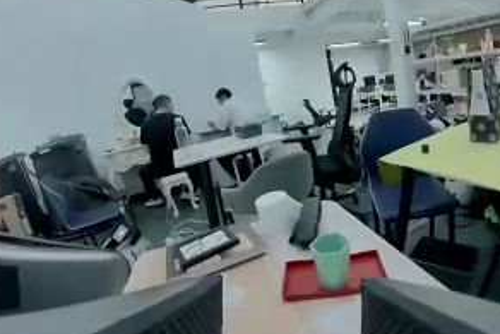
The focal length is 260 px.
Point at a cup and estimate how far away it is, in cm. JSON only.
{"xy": [329, 249], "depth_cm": 45.7}
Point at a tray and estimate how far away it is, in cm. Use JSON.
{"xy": [298, 281], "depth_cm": 47.7}
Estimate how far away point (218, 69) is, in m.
3.15
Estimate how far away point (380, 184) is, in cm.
135.0
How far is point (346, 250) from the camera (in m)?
0.42
